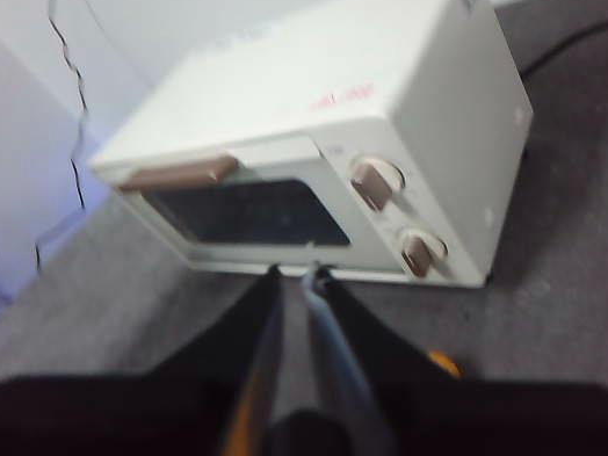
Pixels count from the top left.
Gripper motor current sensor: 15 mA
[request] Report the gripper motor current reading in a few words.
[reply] 15 mA
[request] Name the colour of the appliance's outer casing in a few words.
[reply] White or off-white
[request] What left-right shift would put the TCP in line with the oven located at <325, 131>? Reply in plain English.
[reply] Something like 17 millimetres right.
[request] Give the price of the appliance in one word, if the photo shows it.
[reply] Unknown
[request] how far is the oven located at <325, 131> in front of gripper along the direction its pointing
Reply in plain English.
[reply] Still 223 millimetres.
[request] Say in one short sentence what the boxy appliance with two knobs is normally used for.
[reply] It is used for toasting, baking or heating food.
